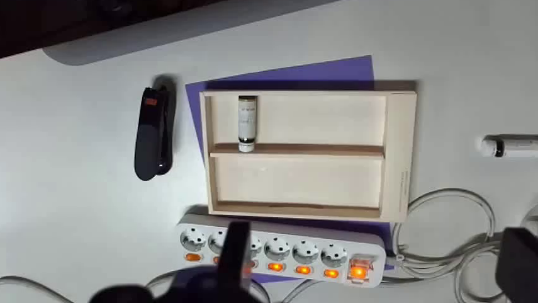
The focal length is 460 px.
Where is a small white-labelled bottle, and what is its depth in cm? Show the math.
Location: (247, 101)
Edges: (247, 96), (247, 152)
Span in the image = 152 - 96 = 56 px
Real span ≈ 7.8 cm
Distance = focal length · real span / span in the image = 460 · 7.8 / 56 = 64.1 cm
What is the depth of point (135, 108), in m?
0.65
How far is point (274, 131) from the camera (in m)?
0.65
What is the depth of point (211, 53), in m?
0.62
